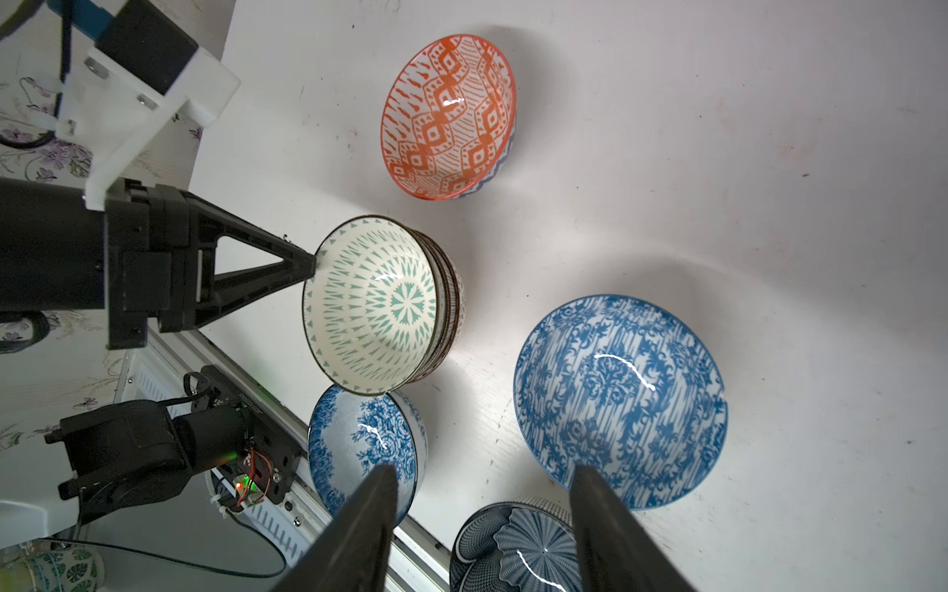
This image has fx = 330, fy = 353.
How far should the end effector advance along its axis to be level with the blue-white damask bowl seen at 367,432 (inches)? Round it. Just the number.
=> 7
Where does the blue-white patterned bowl seen at 620,405 sit, left or right, with respect to the gripper?
=> right
Left or right: where is the blue-white damask bowl seen at 367,432 relative to the jaws?
=> left
How much reach is still needed along the approach axis to get level with the blue-white patterned bowl seen at 620,405 (inches)? Round it. Just the number.
=> 5
